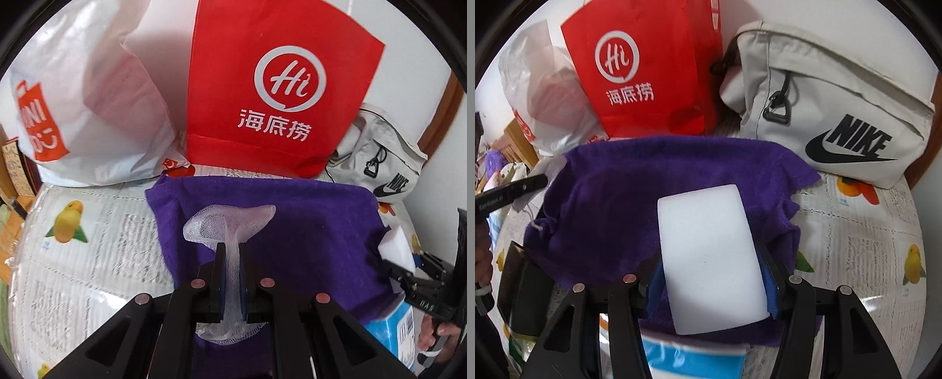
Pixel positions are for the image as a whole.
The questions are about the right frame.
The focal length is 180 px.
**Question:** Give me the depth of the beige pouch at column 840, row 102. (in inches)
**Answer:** 5 inches.

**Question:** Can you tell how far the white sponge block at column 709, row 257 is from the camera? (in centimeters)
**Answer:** 10 centimeters.

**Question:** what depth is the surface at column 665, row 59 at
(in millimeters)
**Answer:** 160 millimeters.

